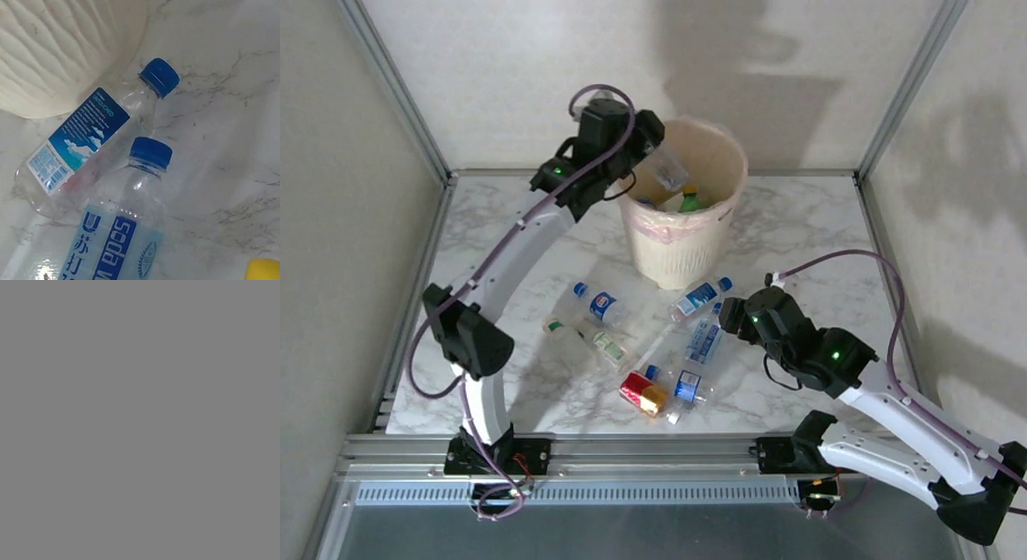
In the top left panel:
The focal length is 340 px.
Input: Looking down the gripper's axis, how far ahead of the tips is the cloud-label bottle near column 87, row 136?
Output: 17.9 centimetres
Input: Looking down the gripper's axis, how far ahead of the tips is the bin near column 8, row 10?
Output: 15.6 centimetres
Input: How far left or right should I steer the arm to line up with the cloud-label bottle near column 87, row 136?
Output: 2.2 centimetres left
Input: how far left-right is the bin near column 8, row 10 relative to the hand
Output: 6.6 centimetres left
